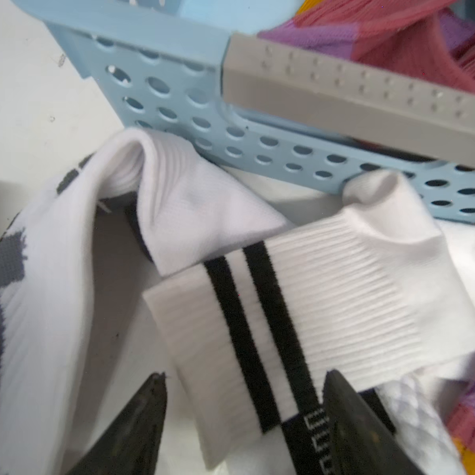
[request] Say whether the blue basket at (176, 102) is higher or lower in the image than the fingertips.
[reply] higher
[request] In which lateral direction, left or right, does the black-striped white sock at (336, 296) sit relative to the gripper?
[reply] right
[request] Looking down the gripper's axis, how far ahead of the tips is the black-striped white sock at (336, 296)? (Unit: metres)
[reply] 0.030 metres
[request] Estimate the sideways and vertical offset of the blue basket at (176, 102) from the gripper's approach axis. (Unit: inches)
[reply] 1.0 inches to the left, 3.3 inches up
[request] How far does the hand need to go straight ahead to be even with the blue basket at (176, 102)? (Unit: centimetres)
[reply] 5.0 centimetres
